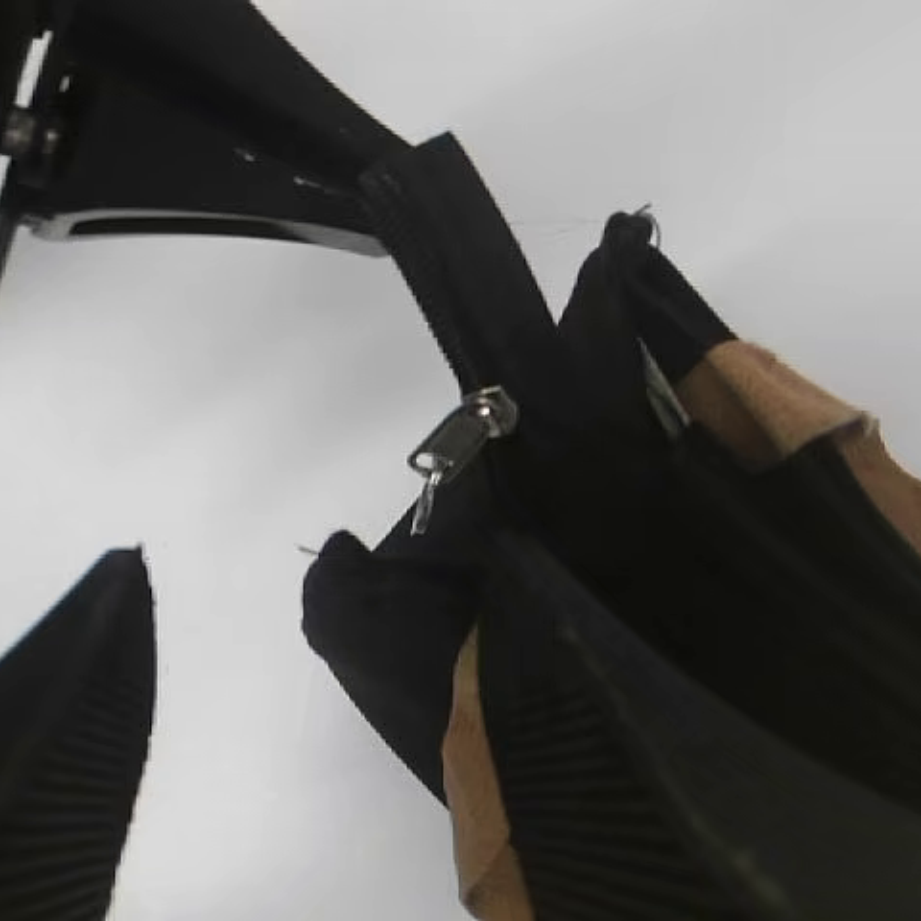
How far is the zipper near (488, 413) from where the fingertips are?

From the fingertips, the distance to the zipper near (488, 413) comes to 5.9 cm.

